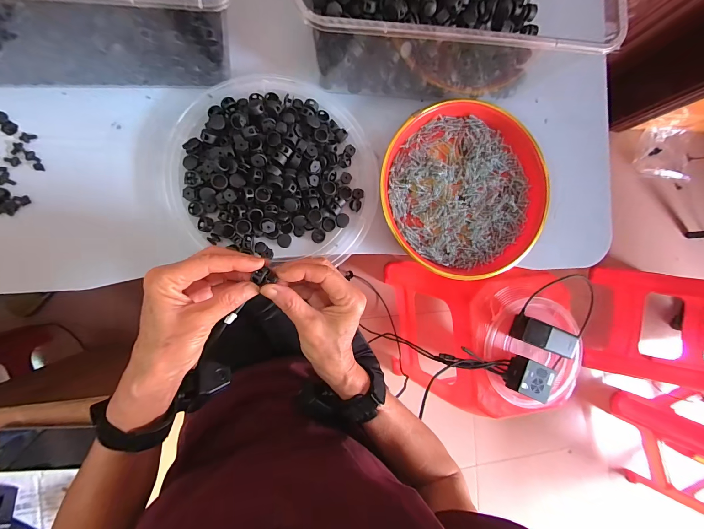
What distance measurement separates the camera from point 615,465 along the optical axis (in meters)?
1.383

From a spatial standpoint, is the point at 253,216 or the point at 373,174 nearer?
the point at 253,216

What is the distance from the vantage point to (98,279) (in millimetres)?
335

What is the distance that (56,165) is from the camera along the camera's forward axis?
323 mm

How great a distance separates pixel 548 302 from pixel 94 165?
0.839 meters

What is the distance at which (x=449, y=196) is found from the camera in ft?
1.306

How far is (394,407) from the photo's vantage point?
1.088ft

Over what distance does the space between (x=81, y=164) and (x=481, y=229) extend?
469 millimetres

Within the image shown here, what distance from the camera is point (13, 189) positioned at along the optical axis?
31.2cm

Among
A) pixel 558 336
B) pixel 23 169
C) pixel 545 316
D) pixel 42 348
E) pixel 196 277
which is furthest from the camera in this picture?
pixel 42 348

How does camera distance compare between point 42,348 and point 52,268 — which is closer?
point 52,268

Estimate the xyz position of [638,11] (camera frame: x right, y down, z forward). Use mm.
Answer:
(790, -697, 846)

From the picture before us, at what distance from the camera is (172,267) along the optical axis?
239 millimetres

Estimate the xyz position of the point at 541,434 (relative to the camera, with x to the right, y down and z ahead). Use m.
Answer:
(0.758, 0.679, 1.231)

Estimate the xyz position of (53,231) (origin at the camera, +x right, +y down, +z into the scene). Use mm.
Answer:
(-316, -35, 325)

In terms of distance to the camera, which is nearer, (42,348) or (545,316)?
(545,316)

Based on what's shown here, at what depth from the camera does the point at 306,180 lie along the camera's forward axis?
348 millimetres

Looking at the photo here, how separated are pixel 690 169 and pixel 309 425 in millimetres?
1868

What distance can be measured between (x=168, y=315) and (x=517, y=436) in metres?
1.414

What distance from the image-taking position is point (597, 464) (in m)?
1.306

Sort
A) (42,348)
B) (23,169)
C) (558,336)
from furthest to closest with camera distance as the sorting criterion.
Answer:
(42,348)
(558,336)
(23,169)

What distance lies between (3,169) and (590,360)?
1899 mm

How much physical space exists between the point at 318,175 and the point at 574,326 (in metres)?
0.690
